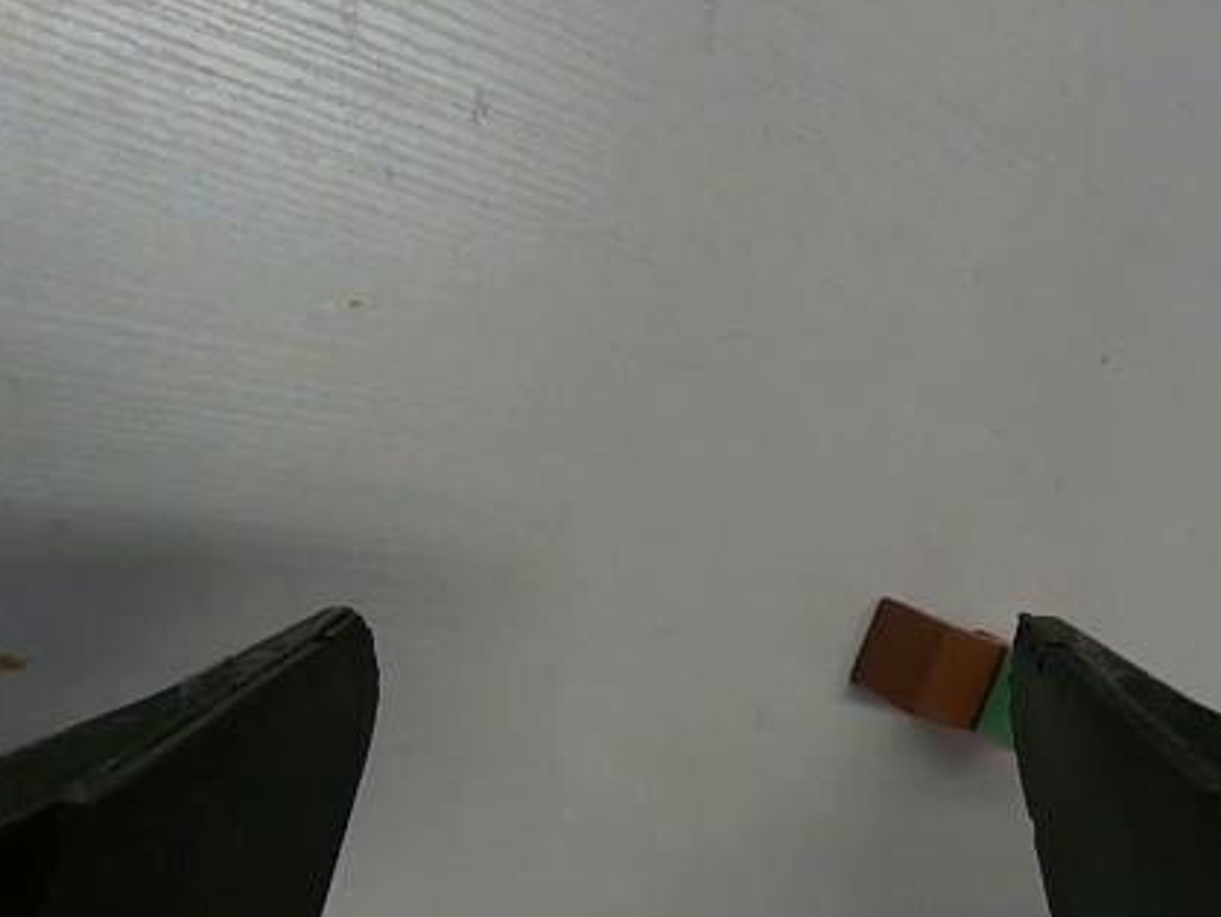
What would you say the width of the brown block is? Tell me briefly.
29 mm, roughly.

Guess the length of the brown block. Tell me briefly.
41 mm.

